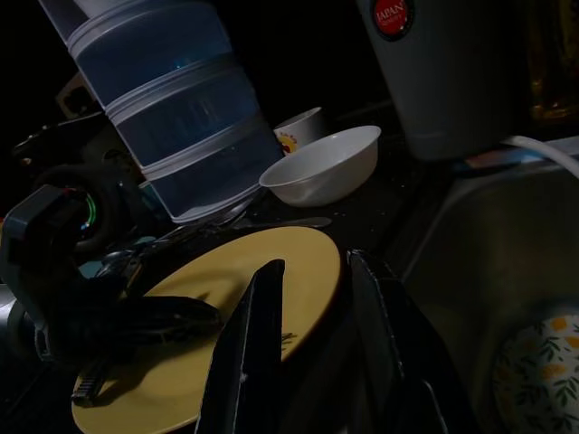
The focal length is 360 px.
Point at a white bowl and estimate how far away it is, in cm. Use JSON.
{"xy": [320, 174], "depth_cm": 37.5}
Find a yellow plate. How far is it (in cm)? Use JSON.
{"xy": [151, 397], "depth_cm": 23.0}
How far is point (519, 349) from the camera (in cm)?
38.3
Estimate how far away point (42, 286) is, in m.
0.24
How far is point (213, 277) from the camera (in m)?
0.35
